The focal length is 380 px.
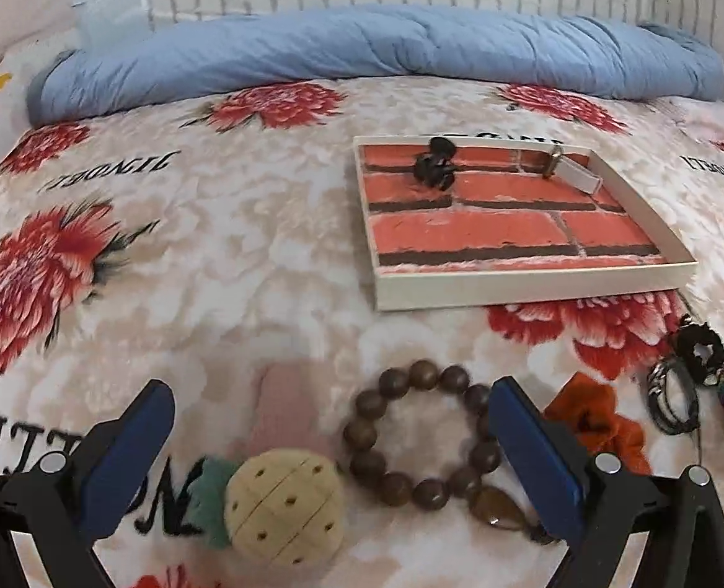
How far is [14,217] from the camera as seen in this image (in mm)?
394

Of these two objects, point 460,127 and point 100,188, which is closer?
point 100,188

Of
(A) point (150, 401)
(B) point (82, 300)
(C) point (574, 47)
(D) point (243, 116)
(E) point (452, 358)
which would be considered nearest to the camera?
(A) point (150, 401)

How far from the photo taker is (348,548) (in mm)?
163

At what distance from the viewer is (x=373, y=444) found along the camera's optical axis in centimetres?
20.1

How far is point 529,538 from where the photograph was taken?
0.535 feet

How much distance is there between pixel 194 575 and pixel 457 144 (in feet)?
1.559

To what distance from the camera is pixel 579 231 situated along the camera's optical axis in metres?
0.349

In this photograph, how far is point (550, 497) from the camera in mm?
71

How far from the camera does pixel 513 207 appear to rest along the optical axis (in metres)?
0.374

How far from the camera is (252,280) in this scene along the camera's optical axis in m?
0.296

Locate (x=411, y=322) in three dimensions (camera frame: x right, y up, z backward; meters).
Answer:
(0.035, -0.020, -0.272)

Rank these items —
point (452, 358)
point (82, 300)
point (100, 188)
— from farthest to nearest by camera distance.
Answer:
point (100, 188) → point (82, 300) → point (452, 358)

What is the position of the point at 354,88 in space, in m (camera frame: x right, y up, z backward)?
(-0.008, 0.398, -0.670)

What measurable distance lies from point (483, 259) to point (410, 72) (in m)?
0.612

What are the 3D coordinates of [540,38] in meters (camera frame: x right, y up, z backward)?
(0.448, 0.601, -0.697)

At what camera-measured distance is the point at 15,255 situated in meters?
0.326

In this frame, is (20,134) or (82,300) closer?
(82,300)

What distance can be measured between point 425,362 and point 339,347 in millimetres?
59

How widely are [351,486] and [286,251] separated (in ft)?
0.659

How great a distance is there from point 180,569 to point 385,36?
0.875 metres

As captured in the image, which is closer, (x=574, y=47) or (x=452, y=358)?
(x=452, y=358)

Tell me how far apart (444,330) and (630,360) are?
154mm
